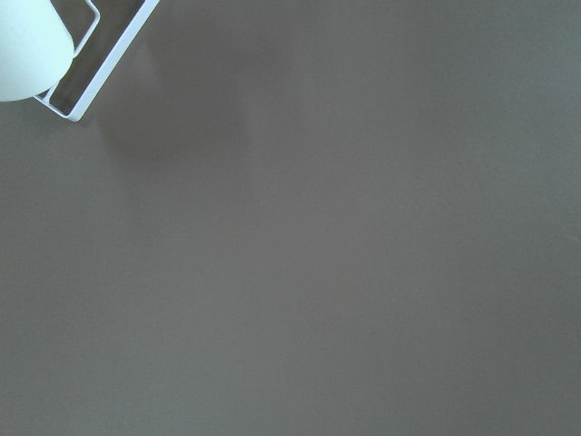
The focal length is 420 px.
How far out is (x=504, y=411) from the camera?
33.2 centimetres

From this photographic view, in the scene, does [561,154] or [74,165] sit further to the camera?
[74,165]

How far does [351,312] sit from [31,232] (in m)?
0.28

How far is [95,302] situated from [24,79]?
0.18 meters

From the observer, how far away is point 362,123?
1.115 feet

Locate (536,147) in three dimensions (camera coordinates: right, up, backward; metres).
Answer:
(0.193, 0.057, -0.332)

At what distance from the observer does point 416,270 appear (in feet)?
1.10

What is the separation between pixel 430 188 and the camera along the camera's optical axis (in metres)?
0.34

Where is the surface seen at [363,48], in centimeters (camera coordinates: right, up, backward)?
(5.8, 13.8, -34.0)

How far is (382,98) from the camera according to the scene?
339 mm

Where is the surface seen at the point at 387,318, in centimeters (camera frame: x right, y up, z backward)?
(7.7, -7.8, -33.8)

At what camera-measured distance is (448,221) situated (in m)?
0.34

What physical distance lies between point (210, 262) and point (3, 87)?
182 millimetres

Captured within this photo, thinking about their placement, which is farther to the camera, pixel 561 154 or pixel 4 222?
pixel 4 222

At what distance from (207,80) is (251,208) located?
0.365ft

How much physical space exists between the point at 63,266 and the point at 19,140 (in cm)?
11.3

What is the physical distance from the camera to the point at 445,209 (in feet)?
1.10

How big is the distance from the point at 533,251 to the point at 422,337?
11.0 cm

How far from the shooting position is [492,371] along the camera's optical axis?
0.33 meters

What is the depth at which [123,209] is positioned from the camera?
35.0cm
